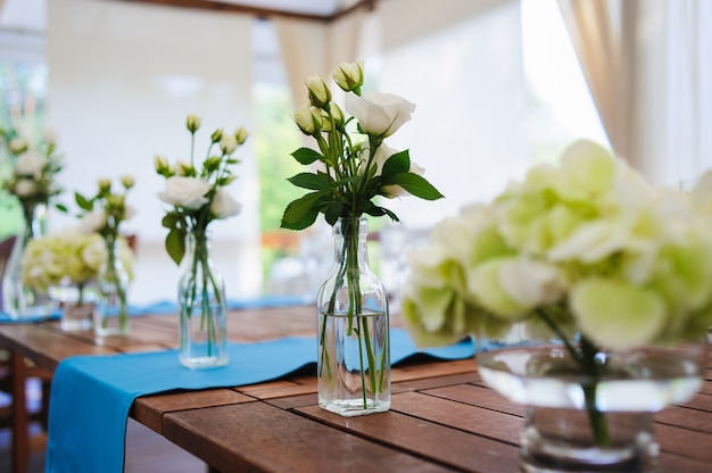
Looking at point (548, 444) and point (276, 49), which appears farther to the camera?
point (276, 49)

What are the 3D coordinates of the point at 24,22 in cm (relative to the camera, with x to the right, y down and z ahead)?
(-238, -154, 568)

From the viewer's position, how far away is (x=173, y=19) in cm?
572

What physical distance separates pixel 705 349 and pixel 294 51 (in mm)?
5765

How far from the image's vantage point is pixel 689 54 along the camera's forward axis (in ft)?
11.7

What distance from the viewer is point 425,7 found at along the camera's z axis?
5.14 meters

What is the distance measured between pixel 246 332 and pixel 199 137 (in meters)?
4.07

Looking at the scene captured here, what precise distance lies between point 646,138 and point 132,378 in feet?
10.2

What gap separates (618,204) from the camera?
582 mm

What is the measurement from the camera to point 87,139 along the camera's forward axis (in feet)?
17.7

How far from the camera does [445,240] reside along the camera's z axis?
2.17 feet

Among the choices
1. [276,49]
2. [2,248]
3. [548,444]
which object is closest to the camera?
[548,444]

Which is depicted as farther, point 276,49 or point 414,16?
point 276,49

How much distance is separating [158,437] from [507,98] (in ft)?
8.66

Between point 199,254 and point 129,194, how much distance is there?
4.22 m

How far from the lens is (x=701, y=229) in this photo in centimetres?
58

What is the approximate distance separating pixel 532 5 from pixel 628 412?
4.31m

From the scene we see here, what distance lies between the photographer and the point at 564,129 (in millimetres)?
5184

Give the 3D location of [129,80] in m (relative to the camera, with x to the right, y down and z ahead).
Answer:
(-1.59, -1.10, 5.55)

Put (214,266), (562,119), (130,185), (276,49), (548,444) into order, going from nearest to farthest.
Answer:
(548,444) < (214,266) < (130,185) < (562,119) < (276,49)

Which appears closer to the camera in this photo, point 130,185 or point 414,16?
point 130,185

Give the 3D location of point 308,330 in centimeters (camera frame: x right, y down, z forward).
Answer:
(-12, 23, 195)

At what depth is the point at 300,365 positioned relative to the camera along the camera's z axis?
129 cm
